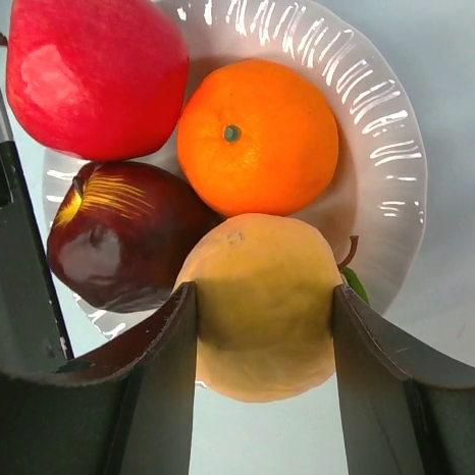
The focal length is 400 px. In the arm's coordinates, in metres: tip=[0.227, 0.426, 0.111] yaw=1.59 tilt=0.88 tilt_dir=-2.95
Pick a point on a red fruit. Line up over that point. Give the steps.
Red fruit: at (97, 68)
Where the gripper would land: (269, 292)
Gap right in the picture ≈ -0.064 m
Gap up in the picture ≈ 0.085 m
Picture right, in the arm's axes = (cos(yaw), sin(yaw)) = (cos(1.59), sin(1.59)) = (-0.019, 1.000)
Picture up, in the arm's axes = (-sin(yaw), cos(yaw)) = (-1.000, -0.019)
Move = gap right × picture right + gap up × picture up = -0.064 × (-0.019, 1.000) + 0.085 × (-1.000, -0.019) = (-0.084, -0.066) m
New position = tip + move = (0.227, 0.426) + (-0.084, -0.066) = (0.143, 0.360) m
Length of the move = √((-0.084)² + (-0.066)²) = 0.107 m
Lined up before moving (within 0.02 m)? 0.107 ≥ 0.02, so no
